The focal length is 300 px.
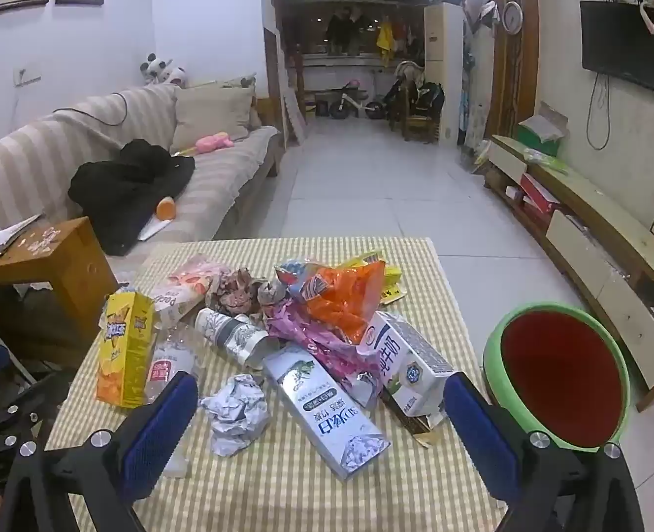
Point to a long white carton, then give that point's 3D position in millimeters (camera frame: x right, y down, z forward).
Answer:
(325, 412), at (-1, 132, 251)

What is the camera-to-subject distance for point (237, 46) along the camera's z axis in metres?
1.66

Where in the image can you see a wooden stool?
[49,260]

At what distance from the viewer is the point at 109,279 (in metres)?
0.44

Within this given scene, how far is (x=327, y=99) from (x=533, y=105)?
3.26 m

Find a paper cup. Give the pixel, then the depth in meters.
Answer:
(232,336), 0.311 meters

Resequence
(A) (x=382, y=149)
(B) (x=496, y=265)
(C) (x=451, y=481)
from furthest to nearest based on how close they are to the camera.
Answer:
1. (A) (x=382, y=149)
2. (B) (x=496, y=265)
3. (C) (x=451, y=481)

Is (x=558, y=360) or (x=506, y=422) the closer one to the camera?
(x=506, y=422)

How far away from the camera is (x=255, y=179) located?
1.44 m

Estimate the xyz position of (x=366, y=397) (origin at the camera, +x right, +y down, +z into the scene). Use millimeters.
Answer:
(41, 134, 289)

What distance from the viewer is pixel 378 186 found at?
1.94 m

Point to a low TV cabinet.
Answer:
(591,234)

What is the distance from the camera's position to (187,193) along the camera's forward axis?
0.94 meters

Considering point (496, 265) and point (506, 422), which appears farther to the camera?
point (496, 265)

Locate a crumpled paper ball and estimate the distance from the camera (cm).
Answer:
(236,412), 24.3 cm

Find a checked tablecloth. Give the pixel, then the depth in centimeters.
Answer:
[320,511], 20.1 centimeters

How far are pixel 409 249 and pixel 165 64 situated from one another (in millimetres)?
2158

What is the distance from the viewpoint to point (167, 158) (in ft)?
3.60

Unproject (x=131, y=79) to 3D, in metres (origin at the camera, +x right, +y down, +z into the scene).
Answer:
(-1.257, -1.259, 1.394)

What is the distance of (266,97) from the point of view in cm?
187.2

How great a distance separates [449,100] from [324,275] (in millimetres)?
3260

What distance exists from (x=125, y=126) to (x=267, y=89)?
112.2cm

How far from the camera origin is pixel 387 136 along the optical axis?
3184mm
